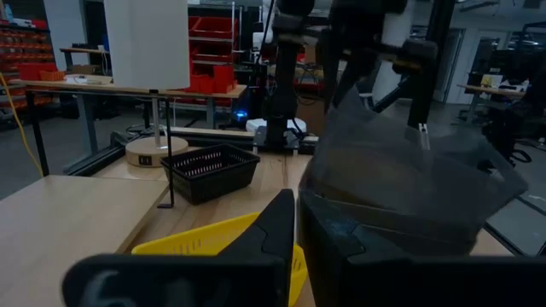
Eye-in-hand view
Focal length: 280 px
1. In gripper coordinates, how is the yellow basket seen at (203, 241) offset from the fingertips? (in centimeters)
9.2 cm left / 14.3 cm down / 16.4 cm forward
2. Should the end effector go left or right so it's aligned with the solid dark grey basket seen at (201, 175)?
left
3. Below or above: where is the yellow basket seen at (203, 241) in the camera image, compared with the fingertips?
below
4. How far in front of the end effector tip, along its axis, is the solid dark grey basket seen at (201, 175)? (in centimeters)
roughly 32.9 cm
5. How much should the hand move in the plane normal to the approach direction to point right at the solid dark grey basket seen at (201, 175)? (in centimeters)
13.5 cm left / 13.4 cm down
